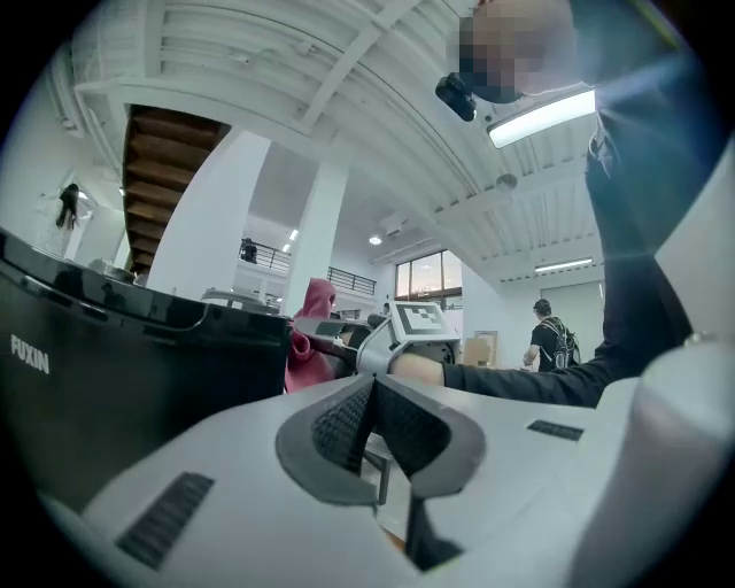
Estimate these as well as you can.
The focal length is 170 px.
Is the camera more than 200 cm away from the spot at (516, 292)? Yes.
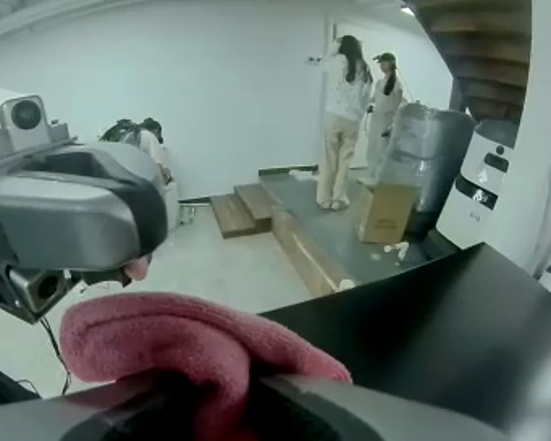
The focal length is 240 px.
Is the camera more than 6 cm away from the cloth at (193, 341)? Yes.
